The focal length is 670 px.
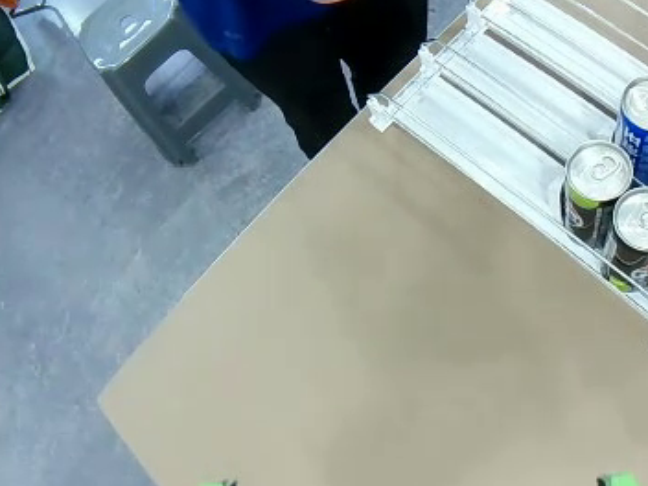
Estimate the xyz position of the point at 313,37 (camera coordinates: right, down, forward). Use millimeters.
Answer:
(-18, -273, 856)

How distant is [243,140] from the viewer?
6.045 ft

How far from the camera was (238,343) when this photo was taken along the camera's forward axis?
652mm

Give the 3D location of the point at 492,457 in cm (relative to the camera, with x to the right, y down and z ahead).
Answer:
(14.4, 18.7, 54.1)

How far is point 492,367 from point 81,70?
2.018m

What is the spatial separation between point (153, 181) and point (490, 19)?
54.98 inches

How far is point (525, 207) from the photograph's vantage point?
595mm

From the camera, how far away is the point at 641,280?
0.502 meters

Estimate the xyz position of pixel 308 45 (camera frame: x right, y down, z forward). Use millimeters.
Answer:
(-25, -264, 862)

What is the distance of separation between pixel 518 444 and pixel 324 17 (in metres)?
0.585

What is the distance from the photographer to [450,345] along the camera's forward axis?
0.585m

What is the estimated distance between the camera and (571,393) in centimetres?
53.7

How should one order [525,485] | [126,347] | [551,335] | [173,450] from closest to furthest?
[525,485] < [551,335] < [173,450] < [126,347]

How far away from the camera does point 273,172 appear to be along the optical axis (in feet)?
5.834

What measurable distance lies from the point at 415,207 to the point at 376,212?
1.53 inches

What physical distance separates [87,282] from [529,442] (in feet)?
5.192

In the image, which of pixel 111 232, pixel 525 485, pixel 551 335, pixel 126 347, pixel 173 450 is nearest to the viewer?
pixel 525 485

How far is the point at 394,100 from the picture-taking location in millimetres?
670

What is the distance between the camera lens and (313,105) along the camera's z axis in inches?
38.92

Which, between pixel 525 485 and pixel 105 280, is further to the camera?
pixel 105 280

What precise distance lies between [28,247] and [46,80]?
2.106 feet

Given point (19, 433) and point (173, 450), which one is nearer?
point (173, 450)
